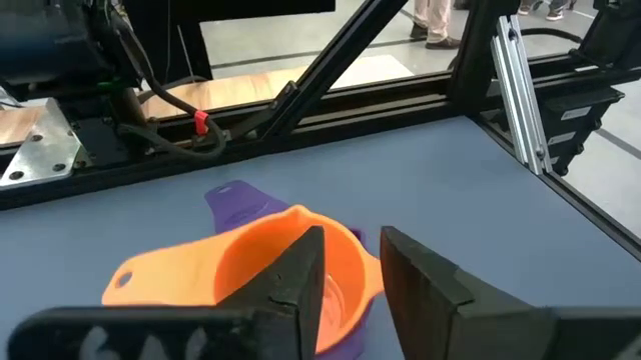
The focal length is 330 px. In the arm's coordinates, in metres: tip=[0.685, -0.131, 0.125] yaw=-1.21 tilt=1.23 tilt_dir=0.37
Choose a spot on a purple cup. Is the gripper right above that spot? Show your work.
Purple cup: pixel (241, 201)
Where the gripper would land: (346, 323)
Error right in the image ~ -0.079 m
Error up in the image ~ 0.125 m
Image right, in the arm's axes = (cos(yaw), sin(yaw)) = (cos(-1.21), sin(-1.21)) = (0.353, -0.936)
Image up, in the arm's axes = (-sin(yaw), cos(yaw)) = (0.936, 0.353)
Move = error right * image right + error up * image up = -0.079 * (0.353, -0.936) + 0.125 * (0.936, 0.353) = (0.089, 0.118) m
Target = tip + move = (0.685, -0.131) + (0.089, 0.118) = (0.774, -0.013) m
Distance to move = sqrt(0.089**2 + 0.118**2) = 0.148 m
Lined up (within 0.02 m)? 0.148 >= 0.02, so no
